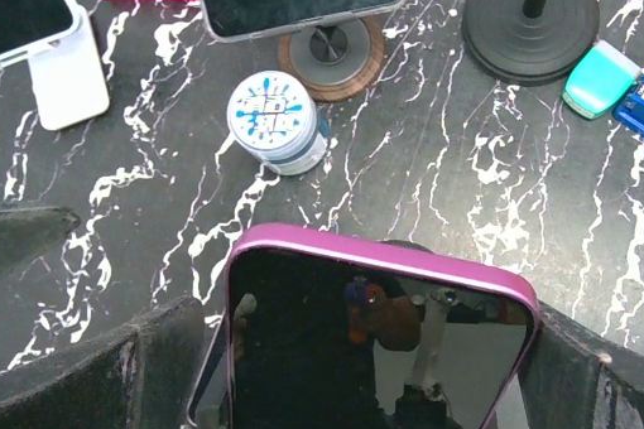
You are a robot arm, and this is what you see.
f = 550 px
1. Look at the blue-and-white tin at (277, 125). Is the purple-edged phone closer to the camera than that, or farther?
closer
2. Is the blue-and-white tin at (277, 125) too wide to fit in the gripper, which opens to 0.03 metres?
yes
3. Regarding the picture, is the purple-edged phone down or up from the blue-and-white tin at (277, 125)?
down
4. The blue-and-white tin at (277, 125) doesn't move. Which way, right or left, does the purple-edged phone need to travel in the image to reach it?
left
